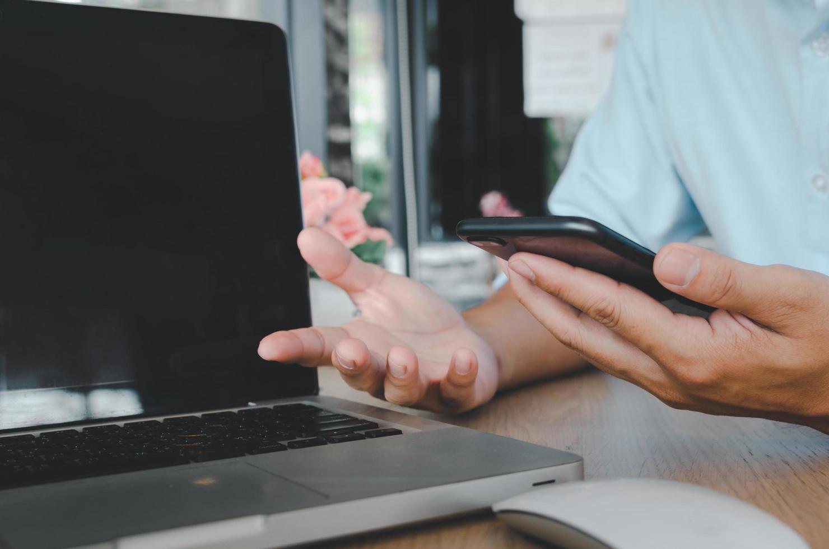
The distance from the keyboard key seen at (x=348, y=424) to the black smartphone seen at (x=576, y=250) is 155 mm.
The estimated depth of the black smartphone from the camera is 538 mm.
